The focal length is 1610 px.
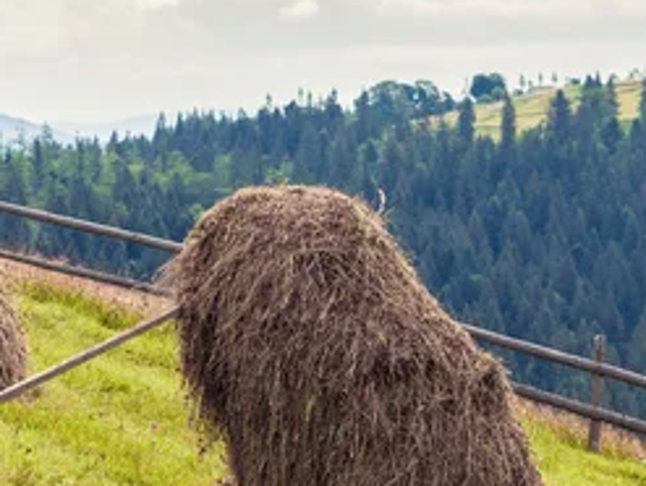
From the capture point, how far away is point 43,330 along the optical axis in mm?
20352

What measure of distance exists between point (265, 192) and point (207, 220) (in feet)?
1.72

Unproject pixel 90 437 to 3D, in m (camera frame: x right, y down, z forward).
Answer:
(-2.15, 1.81, 14.71)

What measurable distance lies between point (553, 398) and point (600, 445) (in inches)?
49.4

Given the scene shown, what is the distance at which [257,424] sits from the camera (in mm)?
11732

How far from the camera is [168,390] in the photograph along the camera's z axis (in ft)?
60.1

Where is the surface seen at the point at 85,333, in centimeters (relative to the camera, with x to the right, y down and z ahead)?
(-309, 117, 2073)

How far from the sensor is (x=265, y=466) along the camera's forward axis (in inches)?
464

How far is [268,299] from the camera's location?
11.6 meters

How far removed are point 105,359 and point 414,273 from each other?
8.43m

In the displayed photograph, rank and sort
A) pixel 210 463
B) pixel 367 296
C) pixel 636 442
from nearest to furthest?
pixel 367 296, pixel 210 463, pixel 636 442

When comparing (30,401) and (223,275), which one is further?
(30,401)

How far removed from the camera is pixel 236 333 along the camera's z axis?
11.7 m

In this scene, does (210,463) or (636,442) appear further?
(636,442)

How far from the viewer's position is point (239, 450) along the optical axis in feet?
39.3

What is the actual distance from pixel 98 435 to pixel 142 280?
4.59 m

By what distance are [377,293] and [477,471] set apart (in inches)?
57.1

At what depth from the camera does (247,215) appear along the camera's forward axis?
12015 millimetres

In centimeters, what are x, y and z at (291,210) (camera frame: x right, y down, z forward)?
(-23, -24, 1187)

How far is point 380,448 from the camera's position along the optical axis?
37.4ft

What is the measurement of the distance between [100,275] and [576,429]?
7.48 meters

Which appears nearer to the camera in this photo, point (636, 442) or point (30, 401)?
point (30, 401)

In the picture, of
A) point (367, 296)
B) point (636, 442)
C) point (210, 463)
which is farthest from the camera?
point (636, 442)
